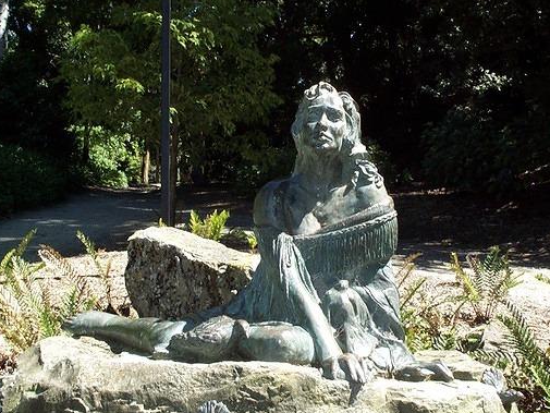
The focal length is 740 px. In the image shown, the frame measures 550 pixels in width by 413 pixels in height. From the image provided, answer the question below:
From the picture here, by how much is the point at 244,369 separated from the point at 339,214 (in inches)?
41.8

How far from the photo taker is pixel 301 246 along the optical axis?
375cm

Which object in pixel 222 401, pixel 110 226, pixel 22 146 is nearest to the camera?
pixel 222 401

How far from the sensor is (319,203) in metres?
3.87

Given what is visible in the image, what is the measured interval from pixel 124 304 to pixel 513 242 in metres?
7.61

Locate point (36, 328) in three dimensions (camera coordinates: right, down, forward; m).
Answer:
(-1.84, 0.94, 5.68)

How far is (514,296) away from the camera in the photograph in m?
8.18

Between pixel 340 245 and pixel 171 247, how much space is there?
2.80 m

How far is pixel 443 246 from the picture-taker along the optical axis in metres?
12.4

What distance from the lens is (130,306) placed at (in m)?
7.23

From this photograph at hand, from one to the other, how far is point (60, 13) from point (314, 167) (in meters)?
19.8

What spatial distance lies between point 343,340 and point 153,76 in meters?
8.16

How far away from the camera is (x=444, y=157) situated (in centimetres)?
1515

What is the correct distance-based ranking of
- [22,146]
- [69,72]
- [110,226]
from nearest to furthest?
[69,72]
[110,226]
[22,146]

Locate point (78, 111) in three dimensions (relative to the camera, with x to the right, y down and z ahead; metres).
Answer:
(-3.08, -1.49, 11.66)

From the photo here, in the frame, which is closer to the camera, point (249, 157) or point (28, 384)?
point (28, 384)

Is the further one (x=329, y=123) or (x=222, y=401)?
(x=329, y=123)

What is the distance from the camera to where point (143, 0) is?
11.6 metres

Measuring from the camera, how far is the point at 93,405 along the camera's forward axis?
3151 millimetres

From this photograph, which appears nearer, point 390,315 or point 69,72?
point 390,315

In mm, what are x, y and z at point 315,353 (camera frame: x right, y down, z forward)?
(182, 663, 3331)

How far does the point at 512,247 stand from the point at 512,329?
25.6 feet

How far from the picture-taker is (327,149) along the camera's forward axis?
3.77 meters
